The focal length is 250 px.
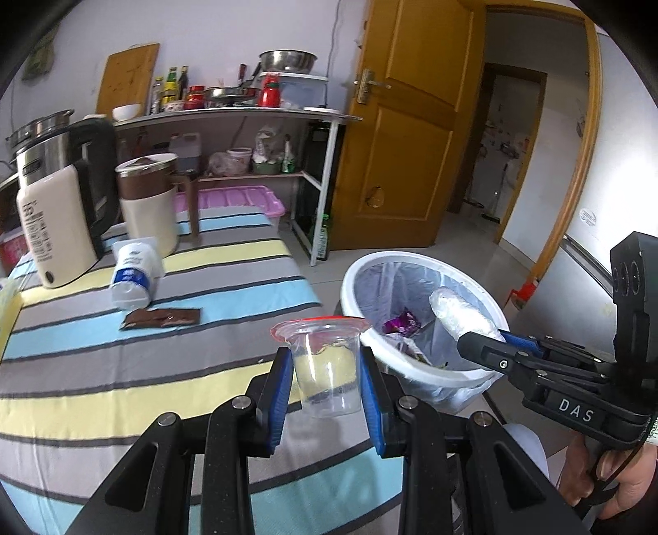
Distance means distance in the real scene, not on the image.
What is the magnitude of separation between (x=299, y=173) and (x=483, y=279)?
4.495 ft

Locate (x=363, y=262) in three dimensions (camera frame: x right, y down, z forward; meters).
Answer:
(0.053, -0.035, 0.353)

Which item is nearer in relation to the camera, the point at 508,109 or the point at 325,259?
the point at 325,259

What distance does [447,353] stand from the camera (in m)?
0.377

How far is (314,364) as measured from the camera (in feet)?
0.342

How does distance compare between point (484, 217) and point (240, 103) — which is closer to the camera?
point (240, 103)

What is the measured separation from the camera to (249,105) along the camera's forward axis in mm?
756

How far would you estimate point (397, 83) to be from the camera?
0.877 meters

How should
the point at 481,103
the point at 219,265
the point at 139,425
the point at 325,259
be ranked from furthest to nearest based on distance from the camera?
the point at 481,103 → the point at 325,259 → the point at 219,265 → the point at 139,425

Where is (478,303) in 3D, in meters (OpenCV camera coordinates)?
(0.242, 0.025, 0.350)

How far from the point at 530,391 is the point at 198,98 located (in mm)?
1361

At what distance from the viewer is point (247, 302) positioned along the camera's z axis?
26.3cm

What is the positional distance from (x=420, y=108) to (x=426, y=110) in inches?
1.71

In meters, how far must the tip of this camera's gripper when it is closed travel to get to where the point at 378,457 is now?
0.102

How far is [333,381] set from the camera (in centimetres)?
10.1

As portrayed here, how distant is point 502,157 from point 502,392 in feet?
11.148

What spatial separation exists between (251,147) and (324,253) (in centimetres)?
70.2

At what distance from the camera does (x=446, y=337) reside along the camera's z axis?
1.271 feet

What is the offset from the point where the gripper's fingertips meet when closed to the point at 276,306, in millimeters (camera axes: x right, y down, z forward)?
(-52, -14, 135)

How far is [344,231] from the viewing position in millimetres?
1336

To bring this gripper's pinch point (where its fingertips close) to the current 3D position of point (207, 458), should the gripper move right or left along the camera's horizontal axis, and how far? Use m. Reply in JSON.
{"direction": "left", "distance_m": 0.031}

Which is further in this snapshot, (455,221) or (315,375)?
(455,221)

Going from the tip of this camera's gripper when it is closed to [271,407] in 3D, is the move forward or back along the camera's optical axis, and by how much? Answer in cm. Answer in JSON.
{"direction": "back", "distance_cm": 5.5}

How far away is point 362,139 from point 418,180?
0.441 metres

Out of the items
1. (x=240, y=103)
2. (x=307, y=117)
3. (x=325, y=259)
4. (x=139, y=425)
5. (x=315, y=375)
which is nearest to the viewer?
(x=315, y=375)

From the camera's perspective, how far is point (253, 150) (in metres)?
1.088

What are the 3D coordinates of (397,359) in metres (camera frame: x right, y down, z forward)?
(0.067, 0.068, 0.226)
